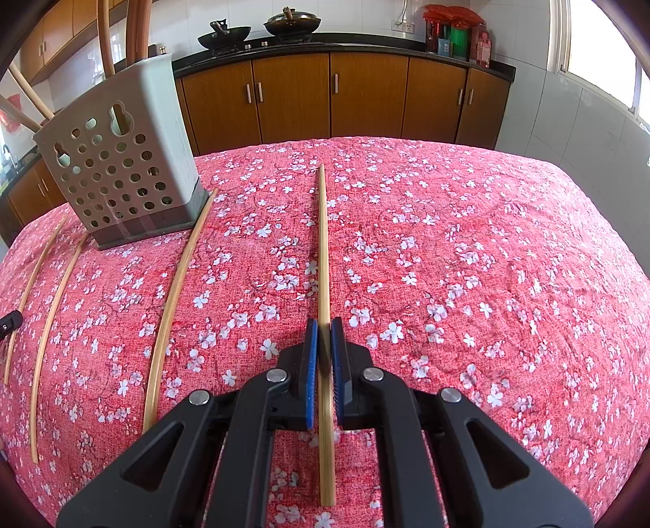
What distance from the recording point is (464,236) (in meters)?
0.18

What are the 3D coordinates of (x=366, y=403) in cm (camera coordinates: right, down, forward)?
(1.3, 4.4, 6.9)

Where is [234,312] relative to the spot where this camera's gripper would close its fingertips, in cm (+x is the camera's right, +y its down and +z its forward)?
(-5.5, -0.8, 1.2)

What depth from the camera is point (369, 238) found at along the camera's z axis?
0.18 meters

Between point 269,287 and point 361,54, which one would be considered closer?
point 269,287

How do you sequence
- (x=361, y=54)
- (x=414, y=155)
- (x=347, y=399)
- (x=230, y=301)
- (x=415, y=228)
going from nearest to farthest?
(x=347, y=399)
(x=230, y=301)
(x=415, y=228)
(x=414, y=155)
(x=361, y=54)

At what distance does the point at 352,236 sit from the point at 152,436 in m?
0.17

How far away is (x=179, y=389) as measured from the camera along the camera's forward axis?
108 millimetres

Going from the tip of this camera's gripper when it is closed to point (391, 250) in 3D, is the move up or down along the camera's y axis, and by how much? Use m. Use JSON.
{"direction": "up", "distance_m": 0.046}

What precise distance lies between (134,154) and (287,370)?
17.9cm

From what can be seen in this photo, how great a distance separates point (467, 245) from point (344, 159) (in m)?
0.16

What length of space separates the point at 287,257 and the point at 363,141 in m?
0.21

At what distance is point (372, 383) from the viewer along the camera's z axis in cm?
7.4

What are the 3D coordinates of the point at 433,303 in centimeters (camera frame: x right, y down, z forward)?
(6.7, 2.4, 14.2)

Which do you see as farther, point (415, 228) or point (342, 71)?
point (342, 71)

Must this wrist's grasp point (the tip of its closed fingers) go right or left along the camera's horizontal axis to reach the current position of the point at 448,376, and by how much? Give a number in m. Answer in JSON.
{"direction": "right", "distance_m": 0.064}

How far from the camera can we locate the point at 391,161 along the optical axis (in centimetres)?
26.6

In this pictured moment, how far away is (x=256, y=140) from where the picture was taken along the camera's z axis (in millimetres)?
1253

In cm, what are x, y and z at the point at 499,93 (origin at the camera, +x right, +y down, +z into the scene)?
(112.2, -109.7, 103.1)

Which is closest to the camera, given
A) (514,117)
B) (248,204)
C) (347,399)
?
(347,399)

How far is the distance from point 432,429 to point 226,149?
1513 millimetres

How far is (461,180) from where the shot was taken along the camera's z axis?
241 mm

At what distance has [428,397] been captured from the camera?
70mm

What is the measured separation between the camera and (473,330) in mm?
129

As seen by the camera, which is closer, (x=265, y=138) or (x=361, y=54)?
(x=361, y=54)

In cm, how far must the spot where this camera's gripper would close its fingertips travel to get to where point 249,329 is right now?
4.4

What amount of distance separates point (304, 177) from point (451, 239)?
148mm
